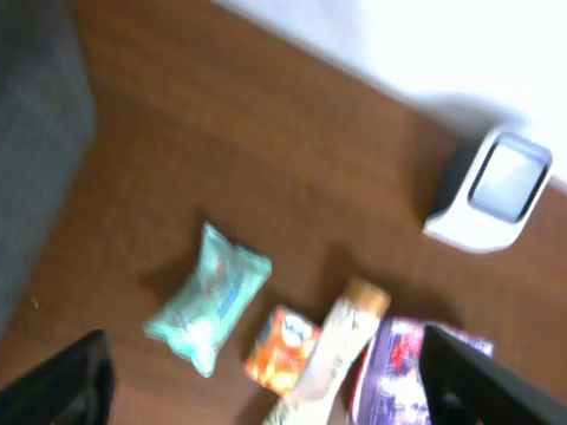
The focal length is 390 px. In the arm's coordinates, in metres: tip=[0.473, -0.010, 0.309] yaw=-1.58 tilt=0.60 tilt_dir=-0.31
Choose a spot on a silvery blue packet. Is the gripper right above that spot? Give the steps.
Silvery blue packet: at (194, 322)
Where the gripper would land: (208, 278)
Error right in the picture: about -0.014 m
Error up in the picture: about -0.040 m
Picture right, in the arm's axes = (cos(yaw), sin(yaw)) = (cos(-1.58), sin(-1.58)) = (-0.009, -1.000)
Picture up, in the arm's axes = (-sin(yaw), cos(yaw)) = (1.000, -0.009)
Move = error right * picture right + error up * picture up = -0.014 * (-0.009, -1.000) + (-0.040) * (1.000, -0.009) = (-0.040, 0.014) m
New position = tip + move = (0.473, -0.010) + (-0.040, 0.014) = (0.433, 0.004) m
Distance to move = sqrt((-0.040)^2 + 0.014^2) = 0.042 m
Lined up (within 0.02 m)? 0.042 >= 0.02, so no
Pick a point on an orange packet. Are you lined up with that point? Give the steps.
Orange packet: at (288, 335)
Where the gripper would land: (208, 278)
Error right in the picture: about 0.083 m
Error up in the picture: about -0.058 m
Picture right, in the arm's axes = (cos(yaw), sin(yaw)) = (cos(-1.58), sin(-1.58)) = (-0.009, -1.000)
Picture up, in the arm's axes = (-sin(yaw), cos(yaw)) = (1.000, -0.009)
Move = error right * picture right + error up * picture up = 0.083 * (-0.009, -1.000) + (-0.058) * (1.000, -0.009) = (-0.059, -0.082) m
New position = tip + move = (0.473, -0.010) + (-0.059, -0.082) = (0.414, -0.092) m
Distance to move = sqrt((-0.059)^2 + (-0.082)^2) = 0.101 m
Lined up (within 0.02 m)? 0.101 >= 0.02, so no
